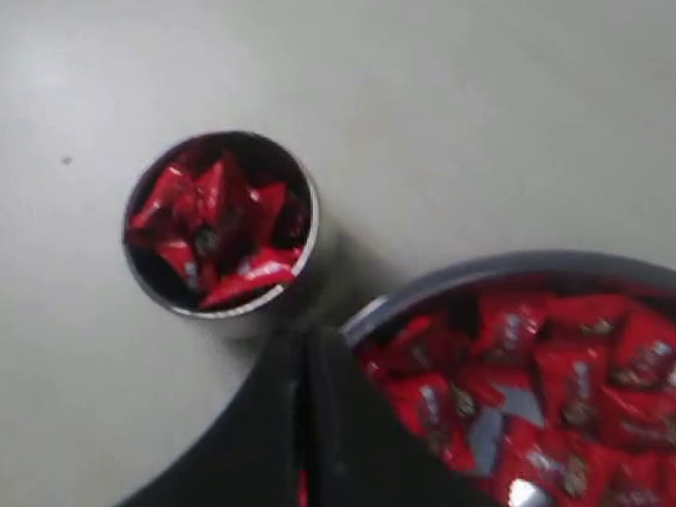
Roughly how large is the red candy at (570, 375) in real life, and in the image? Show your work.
Physical size ≈ 3.1 cm
Opposite edges: (569, 425), (571, 344)
Size in pixels = √((571 - 569)² + (425 - 344)²) = 81 px
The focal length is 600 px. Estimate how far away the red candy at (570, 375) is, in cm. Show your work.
Distance from the camera = focal length · physical size / size in pixels = 600 · 3.1 / 81 = 23.0 cm
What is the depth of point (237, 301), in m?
0.196
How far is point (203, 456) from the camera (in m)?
0.073
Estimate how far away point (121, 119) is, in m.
0.296
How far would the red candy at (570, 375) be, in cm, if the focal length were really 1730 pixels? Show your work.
Distance from the camera = focal length · physical size / size in pixels = 1730 · 3.1 / 81 = 66.2 cm
